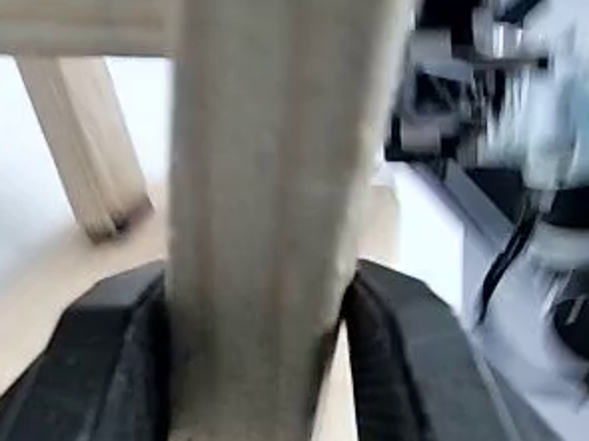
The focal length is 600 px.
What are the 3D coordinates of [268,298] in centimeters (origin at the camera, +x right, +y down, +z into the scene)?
(-0.3, 1.0, 7.6)

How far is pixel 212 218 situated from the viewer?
0.232 feet

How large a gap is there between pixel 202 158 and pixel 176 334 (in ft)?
0.088

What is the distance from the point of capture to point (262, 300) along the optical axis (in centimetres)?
7.7

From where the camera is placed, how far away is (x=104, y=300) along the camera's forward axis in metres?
0.075

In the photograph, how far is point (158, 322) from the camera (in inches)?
3.15

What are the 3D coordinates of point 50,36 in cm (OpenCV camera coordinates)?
(-3.1, -2.3, 7.4)

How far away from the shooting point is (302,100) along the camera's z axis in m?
0.063

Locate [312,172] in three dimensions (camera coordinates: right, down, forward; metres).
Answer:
(0.002, -0.005, 0.067)

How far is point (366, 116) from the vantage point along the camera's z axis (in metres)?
0.064

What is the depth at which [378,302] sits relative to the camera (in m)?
0.075

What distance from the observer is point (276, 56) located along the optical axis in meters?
0.061

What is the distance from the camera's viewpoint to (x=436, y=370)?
64 mm
